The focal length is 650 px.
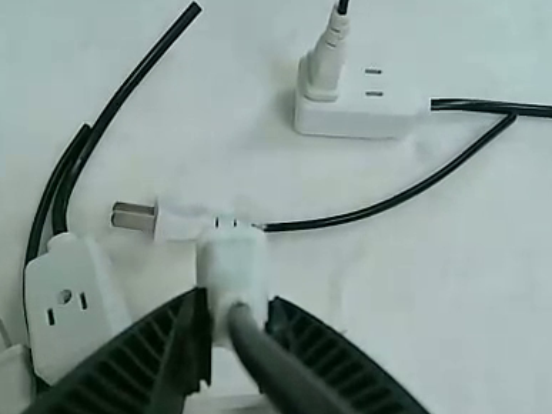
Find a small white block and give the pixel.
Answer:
(233,264)

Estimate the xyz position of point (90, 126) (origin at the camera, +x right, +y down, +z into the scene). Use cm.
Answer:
(-8.1, -3.5, 28.0)

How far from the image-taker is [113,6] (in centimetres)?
31.6

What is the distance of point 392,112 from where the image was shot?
26.9 cm

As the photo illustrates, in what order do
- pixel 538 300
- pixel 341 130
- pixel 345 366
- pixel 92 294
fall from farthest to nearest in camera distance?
pixel 341 130 > pixel 538 300 > pixel 92 294 > pixel 345 366

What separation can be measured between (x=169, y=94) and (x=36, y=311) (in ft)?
0.387

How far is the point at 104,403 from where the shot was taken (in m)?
0.096

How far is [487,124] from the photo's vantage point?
0.282m

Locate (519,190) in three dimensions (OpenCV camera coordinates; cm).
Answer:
(9.8, -0.7, 26.5)

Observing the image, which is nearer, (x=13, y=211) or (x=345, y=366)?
(x=345, y=366)

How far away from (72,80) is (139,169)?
60 mm

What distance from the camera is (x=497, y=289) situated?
24.3cm

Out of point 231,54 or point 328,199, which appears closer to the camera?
point 328,199

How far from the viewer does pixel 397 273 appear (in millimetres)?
245

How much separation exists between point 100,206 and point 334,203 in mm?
95

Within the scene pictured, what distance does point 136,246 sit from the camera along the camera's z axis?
250 mm

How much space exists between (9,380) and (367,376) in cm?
15.6

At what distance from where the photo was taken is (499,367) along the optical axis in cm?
22.8
